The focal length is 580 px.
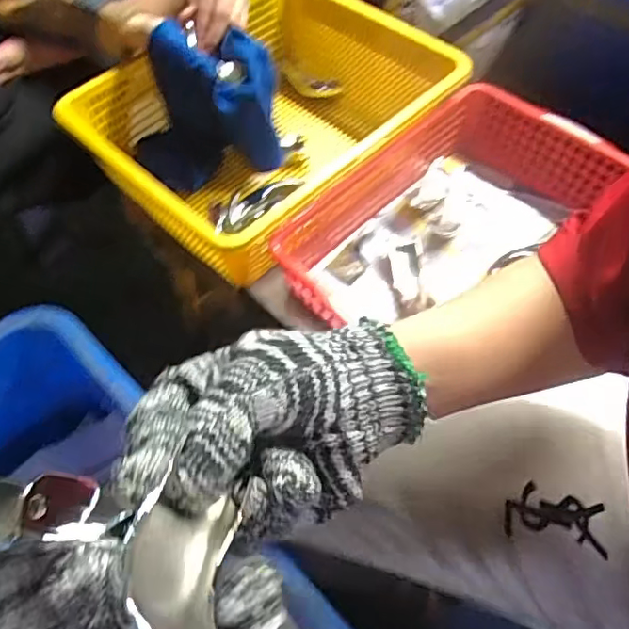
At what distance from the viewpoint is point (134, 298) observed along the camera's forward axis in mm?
1328

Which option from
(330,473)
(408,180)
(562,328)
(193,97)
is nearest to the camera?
(330,473)

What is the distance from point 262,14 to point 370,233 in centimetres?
34.0

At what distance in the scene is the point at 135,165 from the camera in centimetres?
55.8

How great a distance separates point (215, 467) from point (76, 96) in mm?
561

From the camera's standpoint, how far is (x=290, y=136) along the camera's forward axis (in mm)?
756

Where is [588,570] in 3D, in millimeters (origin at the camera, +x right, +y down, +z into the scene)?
(175, 165, 388)

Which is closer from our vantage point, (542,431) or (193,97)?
(542,431)

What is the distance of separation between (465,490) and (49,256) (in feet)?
3.709

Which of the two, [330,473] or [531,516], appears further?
[531,516]

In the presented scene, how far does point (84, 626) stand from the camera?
16.0cm

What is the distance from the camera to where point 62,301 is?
4.267 ft

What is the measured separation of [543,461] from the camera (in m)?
0.397

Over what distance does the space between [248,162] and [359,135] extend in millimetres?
156

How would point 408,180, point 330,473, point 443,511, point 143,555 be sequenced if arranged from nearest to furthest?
point 143,555, point 330,473, point 443,511, point 408,180

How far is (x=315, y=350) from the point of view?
25.2 centimetres

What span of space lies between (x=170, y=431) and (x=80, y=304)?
1.191 m

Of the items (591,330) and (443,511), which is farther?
(443,511)

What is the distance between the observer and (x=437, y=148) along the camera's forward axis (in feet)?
2.394

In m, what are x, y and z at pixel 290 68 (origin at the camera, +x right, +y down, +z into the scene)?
(-0.036, -0.344, 0.798)

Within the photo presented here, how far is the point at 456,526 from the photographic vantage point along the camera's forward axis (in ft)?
1.253

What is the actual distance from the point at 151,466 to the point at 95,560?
0.053 meters

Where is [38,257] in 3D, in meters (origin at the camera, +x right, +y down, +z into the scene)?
(-0.619, -0.127, 1.239)
